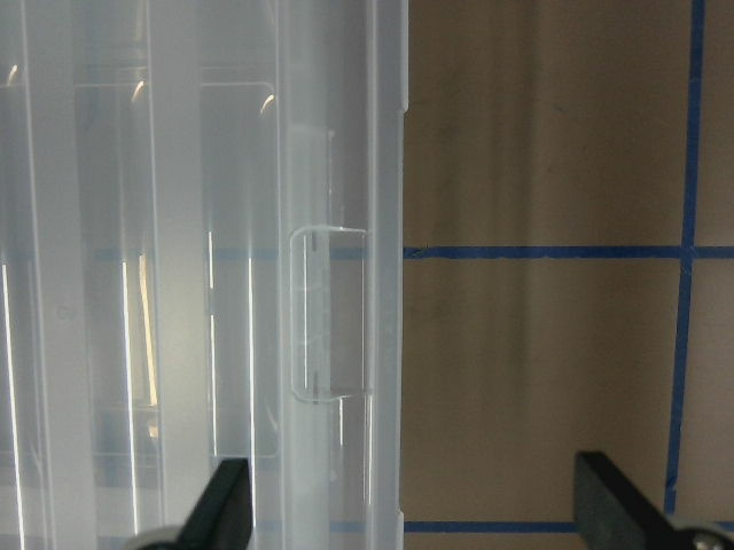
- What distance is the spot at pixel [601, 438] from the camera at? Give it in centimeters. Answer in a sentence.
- It's about 45.3 centimeters away.
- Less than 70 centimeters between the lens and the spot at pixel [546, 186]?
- Yep
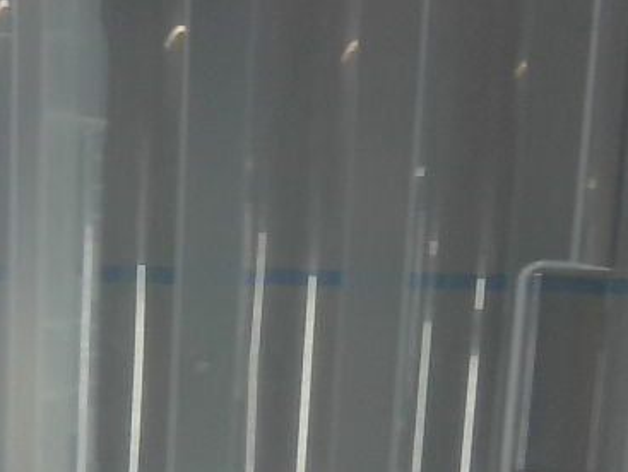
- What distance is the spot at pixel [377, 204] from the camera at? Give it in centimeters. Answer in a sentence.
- It's about 48.0 centimeters away.
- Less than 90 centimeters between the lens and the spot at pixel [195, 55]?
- Yep
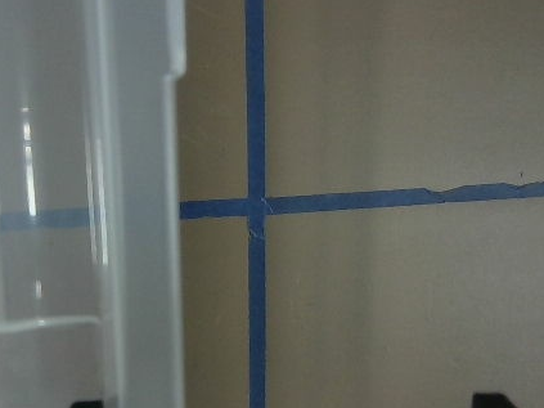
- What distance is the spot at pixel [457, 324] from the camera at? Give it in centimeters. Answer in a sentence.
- It's about 38.3 centimeters away.
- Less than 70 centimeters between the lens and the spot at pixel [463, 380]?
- Yep
